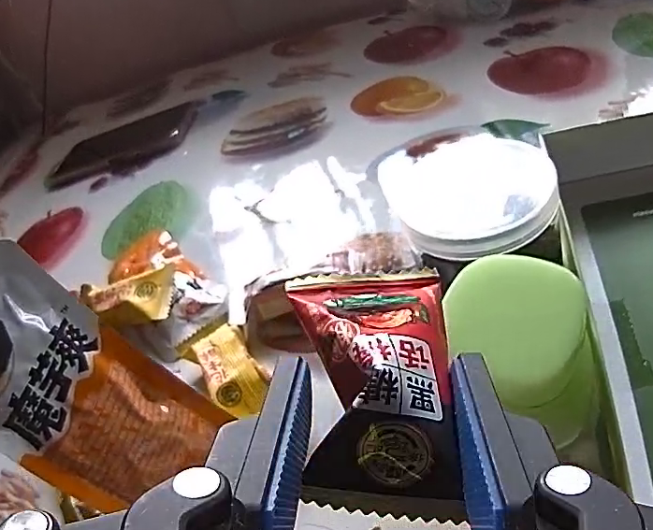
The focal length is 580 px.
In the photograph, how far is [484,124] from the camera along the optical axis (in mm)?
375

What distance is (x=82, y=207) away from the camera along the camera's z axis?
0.487 meters

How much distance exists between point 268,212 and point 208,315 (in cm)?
9.3

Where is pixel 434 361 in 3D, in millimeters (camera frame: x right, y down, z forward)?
(22, 20, 116)

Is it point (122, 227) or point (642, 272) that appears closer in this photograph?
point (642, 272)

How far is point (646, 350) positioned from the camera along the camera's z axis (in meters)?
0.212

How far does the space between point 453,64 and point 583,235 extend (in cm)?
24.7

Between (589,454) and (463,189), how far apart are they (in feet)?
0.395

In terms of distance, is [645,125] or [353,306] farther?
[645,125]

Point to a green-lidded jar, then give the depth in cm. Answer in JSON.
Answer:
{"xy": [517, 325], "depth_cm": 17.4}

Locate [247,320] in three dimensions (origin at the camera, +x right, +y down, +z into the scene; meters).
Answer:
(-0.041, 0.029, 0.298)

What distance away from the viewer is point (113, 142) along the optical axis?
55.9cm

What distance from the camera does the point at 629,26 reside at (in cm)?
41.3

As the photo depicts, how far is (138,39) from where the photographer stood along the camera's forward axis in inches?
27.03

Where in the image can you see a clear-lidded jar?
(480, 194)

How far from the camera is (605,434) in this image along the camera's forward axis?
0.647 ft

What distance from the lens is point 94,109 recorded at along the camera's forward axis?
0.692 metres

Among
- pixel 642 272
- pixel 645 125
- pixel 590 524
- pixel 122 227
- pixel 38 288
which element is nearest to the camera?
pixel 590 524

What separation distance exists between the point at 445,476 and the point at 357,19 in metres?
0.606
